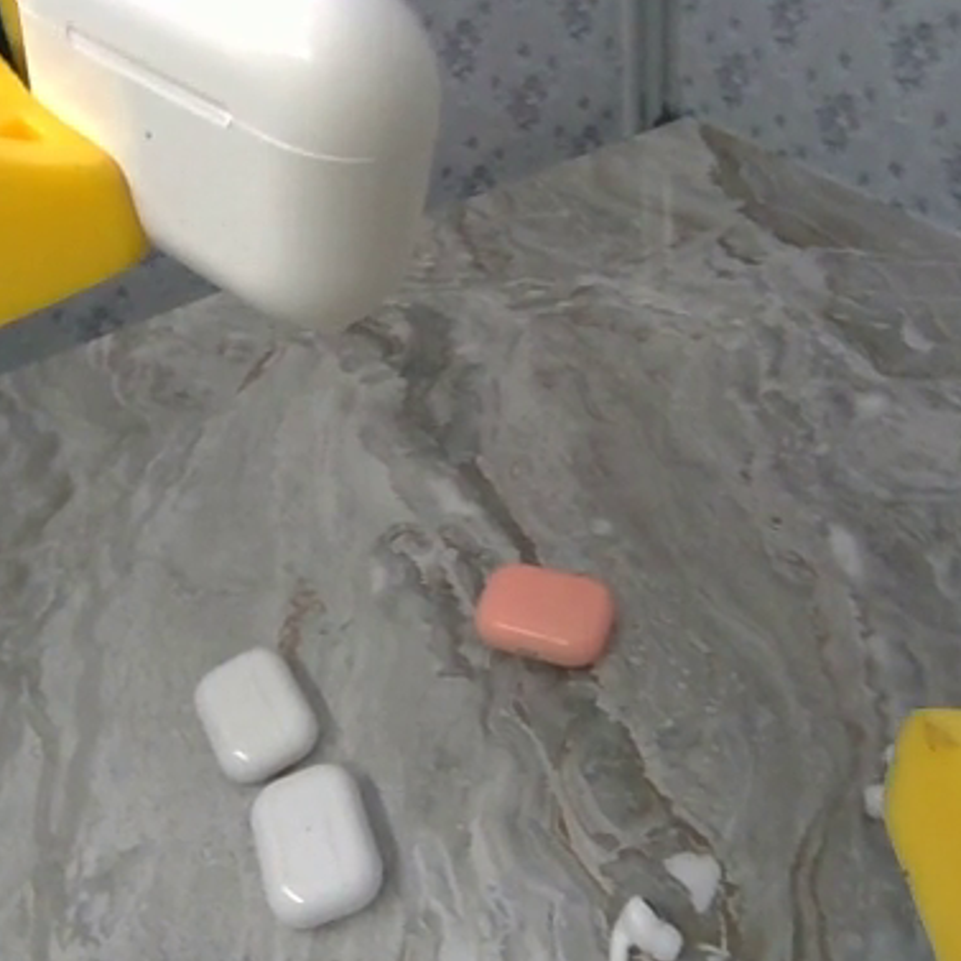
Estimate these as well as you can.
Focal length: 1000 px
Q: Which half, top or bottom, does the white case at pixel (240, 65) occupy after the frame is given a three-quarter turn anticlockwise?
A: Top
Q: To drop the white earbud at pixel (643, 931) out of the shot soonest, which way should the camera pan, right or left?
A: Left
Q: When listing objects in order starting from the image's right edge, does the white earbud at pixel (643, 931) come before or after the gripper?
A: Before
